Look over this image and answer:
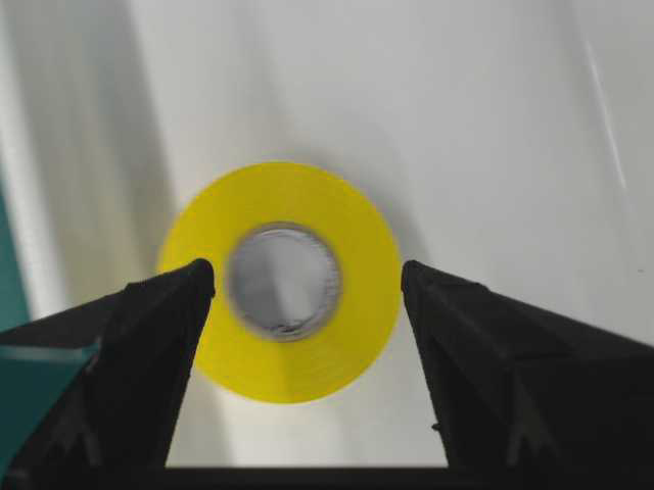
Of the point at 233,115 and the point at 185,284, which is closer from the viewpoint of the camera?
the point at 185,284

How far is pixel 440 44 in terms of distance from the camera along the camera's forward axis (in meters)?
0.243

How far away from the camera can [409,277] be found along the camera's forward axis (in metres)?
0.147

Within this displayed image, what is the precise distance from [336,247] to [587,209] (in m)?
0.100

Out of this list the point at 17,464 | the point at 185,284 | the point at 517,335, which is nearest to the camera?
the point at 17,464

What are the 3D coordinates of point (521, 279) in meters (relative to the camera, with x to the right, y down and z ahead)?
(0.072, 0.009, 0.240)

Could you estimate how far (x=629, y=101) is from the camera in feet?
0.813

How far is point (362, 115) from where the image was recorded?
0.775 ft

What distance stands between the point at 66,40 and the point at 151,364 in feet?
0.495

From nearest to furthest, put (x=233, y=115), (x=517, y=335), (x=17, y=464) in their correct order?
1. (x=17, y=464)
2. (x=517, y=335)
3. (x=233, y=115)

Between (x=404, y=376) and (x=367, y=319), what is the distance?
3.2 cm

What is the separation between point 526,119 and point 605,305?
7.4 centimetres

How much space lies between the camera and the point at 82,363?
89 mm

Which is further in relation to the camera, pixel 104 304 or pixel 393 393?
pixel 393 393

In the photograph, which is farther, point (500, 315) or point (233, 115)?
point (233, 115)

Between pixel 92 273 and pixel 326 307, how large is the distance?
0.255 ft

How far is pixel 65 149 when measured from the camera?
8.67 inches

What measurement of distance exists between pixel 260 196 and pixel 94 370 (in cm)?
12.7

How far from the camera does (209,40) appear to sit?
0.231 meters

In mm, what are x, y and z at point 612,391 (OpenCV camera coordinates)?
(35, 17, 81)

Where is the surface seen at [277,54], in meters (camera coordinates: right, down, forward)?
(-0.016, -0.070, 0.234)

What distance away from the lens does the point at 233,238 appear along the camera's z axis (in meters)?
0.209

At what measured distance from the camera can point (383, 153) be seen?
9.31 inches
